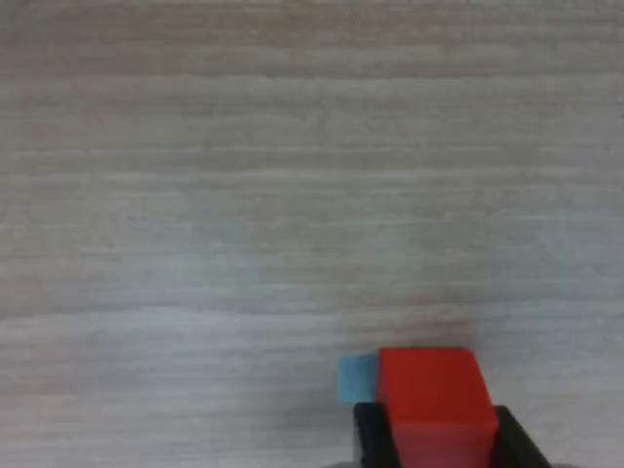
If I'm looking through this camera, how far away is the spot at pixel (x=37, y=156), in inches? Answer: ~5.1 inches
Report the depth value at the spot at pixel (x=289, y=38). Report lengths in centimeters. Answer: ~11.9 centimeters
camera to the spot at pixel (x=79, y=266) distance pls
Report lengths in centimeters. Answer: ~14.5 centimeters
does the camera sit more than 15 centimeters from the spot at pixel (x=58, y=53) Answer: nope
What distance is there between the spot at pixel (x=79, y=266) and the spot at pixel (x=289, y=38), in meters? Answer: ~0.074 meters
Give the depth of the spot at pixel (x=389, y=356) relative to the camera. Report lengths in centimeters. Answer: ~15.9 centimeters
